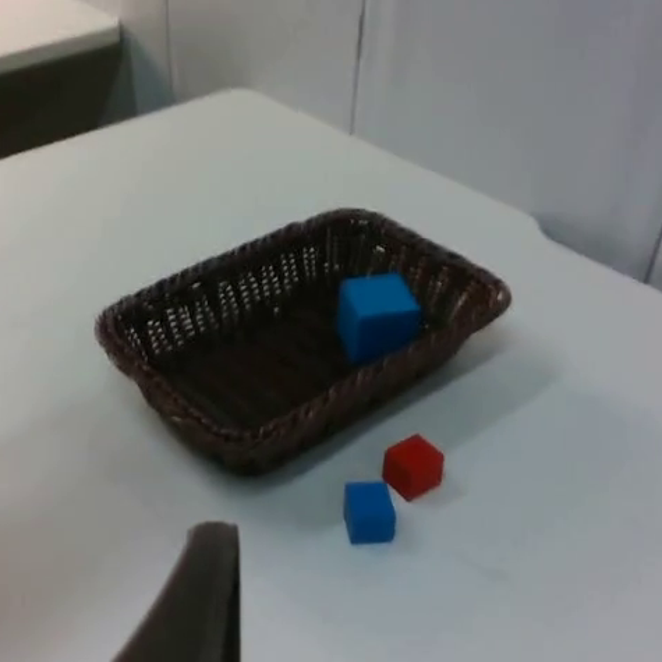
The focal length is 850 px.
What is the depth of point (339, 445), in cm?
63.1
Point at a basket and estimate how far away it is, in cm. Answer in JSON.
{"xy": [229, 347], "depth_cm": 70.9}
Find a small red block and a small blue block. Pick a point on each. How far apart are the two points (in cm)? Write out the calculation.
Small red block: at (413, 463), depth ≈ 57.9 cm
Small blue block: at (368, 512), depth ≈ 54.7 cm
Offset across the image ≈ 4.5 cm
Depth offset = 57.9 − 54.7 = 3.2 cm
Straight-line distance = √(offset across the image² + depth offset²) = √(4.5² + 3.2²) = 5.5 cm
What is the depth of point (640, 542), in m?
0.56
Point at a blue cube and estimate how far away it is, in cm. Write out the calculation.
Location: (378, 314)
Edges: (338, 327), (416, 301)
Size in pixels = √((416 − 338)² + (327 − 301)²) = 82 px
Real size ≈ 6.7 cm
Depth = focal length × real size / size in pixels = 850 × 6.7 / 82 = 69.5 cm
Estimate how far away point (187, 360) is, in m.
0.70
